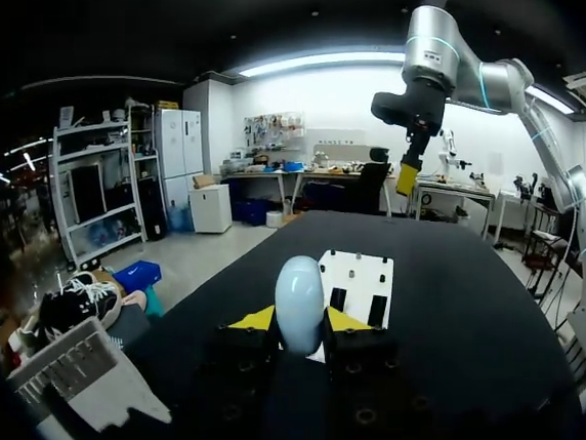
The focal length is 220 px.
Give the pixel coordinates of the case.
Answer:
[299, 301]

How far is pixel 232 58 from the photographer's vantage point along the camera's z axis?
2.765 meters

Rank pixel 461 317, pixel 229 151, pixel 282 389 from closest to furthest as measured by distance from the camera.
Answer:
1. pixel 282 389
2. pixel 461 317
3. pixel 229 151

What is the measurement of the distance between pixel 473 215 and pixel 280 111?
11.374ft

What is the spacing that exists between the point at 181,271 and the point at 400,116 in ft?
7.014

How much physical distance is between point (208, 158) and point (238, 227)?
137.5cm

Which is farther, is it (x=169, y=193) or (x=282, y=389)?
(x=169, y=193)

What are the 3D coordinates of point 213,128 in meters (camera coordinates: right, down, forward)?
(-1.392, -1.588, 3.357)

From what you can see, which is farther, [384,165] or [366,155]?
[366,155]

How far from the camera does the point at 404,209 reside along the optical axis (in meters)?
2.905

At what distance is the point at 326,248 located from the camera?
536mm

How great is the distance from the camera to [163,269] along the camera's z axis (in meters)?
1.893

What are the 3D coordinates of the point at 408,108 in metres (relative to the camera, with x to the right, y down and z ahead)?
(0.160, -0.160, 0.244)

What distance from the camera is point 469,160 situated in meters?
2.228

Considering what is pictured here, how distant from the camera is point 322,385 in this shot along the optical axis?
18.8 centimetres

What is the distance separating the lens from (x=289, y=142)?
3.386 meters

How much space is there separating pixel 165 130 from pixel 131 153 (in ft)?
2.083

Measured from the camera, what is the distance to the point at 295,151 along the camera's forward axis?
3.383m
